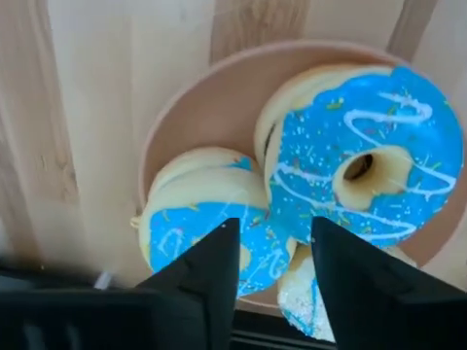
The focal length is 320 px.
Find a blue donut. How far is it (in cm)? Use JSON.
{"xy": [386, 111], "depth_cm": 11.8}
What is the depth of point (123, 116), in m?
0.195
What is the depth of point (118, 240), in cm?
26.4
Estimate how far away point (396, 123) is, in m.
0.119
